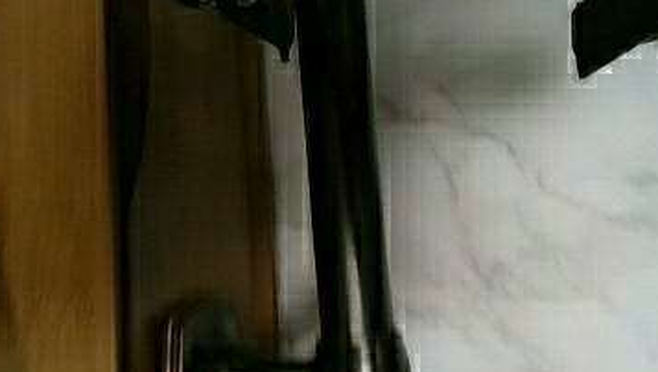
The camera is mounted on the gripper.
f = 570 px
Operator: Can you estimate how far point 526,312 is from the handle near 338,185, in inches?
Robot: 4.4 inches
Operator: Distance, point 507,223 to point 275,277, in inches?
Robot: 4.0 inches
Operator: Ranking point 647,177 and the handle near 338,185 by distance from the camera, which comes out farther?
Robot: point 647,177
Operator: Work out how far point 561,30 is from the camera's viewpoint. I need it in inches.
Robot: 9.2 inches
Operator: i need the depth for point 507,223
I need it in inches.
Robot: 9.2 inches
